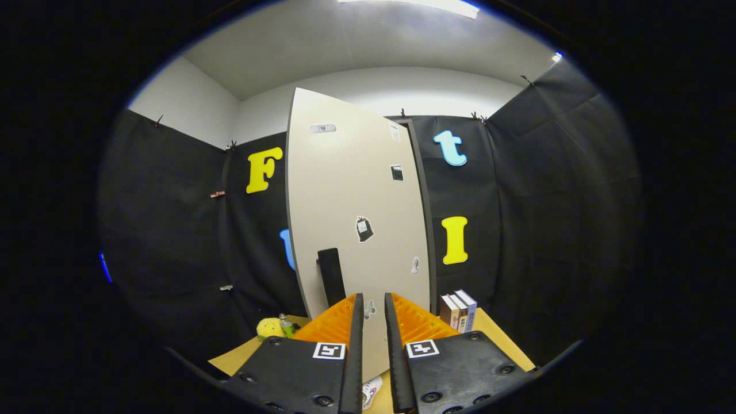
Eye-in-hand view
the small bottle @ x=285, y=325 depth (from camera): 59.2 cm.
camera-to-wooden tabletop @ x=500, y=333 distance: 49.4 cm.
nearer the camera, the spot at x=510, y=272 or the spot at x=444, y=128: The spot at x=510, y=272.
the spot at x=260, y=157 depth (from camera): 101.6 cm.
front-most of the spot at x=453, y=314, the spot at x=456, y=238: The spot at x=453, y=314.
